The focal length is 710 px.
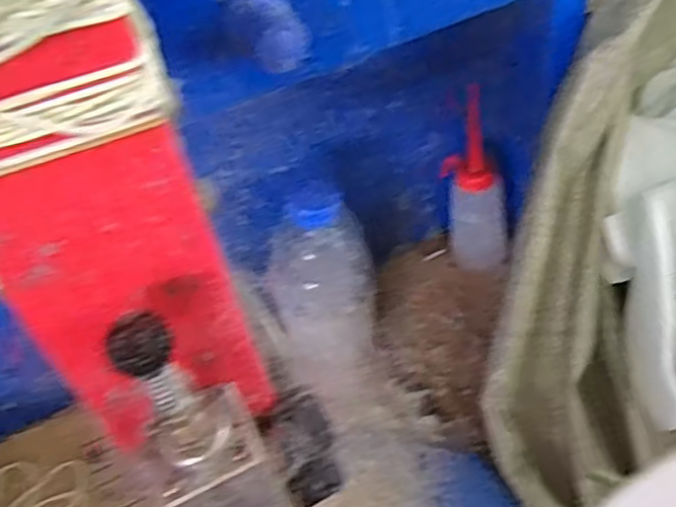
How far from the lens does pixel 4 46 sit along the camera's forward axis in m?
0.143

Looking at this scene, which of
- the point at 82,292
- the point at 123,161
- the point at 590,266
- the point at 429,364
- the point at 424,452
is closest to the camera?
the point at 123,161

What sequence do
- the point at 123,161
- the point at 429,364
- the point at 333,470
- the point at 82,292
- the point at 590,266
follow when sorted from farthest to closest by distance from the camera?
the point at 429,364
the point at 590,266
the point at 333,470
the point at 82,292
the point at 123,161

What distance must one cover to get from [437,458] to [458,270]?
199 millimetres

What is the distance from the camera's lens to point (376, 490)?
545 mm

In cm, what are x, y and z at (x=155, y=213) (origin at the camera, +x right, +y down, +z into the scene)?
(-5.0, -1.1, 19.5)

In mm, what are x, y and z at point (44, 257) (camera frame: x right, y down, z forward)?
(-78, 1, 187)

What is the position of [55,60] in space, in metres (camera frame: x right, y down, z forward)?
(-0.063, -0.043, 0.157)

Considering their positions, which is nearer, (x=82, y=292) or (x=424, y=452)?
(x=82, y=292)

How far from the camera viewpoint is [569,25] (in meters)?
0.490

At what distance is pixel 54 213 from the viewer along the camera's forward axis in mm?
182

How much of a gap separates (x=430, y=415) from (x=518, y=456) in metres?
0.111

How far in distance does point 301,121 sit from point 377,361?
21.9 cm

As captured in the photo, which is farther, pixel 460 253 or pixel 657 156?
pixel 460 253

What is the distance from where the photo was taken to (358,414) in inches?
24.02

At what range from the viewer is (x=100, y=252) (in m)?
0.194

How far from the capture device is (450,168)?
2.103 feet

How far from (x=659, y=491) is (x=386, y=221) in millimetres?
433

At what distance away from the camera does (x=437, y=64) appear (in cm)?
60.7

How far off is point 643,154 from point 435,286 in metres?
0.220

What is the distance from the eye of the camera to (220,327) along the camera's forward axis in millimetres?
232

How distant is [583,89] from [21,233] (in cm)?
38.7

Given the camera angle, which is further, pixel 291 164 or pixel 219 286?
pixel 291 164
